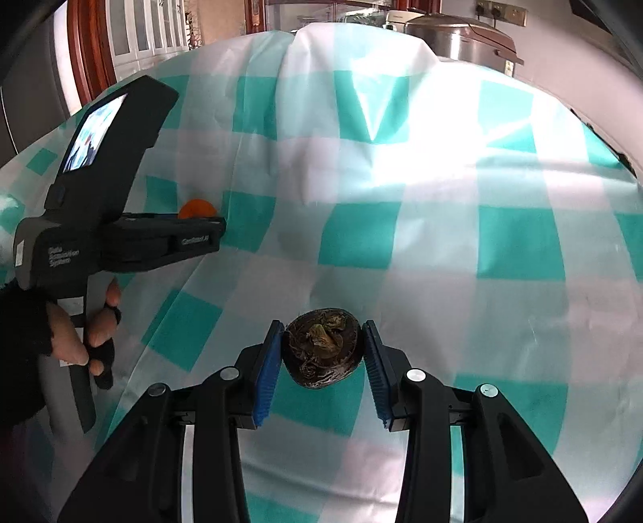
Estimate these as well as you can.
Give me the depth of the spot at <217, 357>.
14.8cm

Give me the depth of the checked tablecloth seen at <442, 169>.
15.8cm

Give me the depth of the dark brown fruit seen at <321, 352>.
10.2cm

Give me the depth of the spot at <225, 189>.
21.4cm

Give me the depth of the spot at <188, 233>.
11.6cm

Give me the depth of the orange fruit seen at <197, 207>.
19.5cm

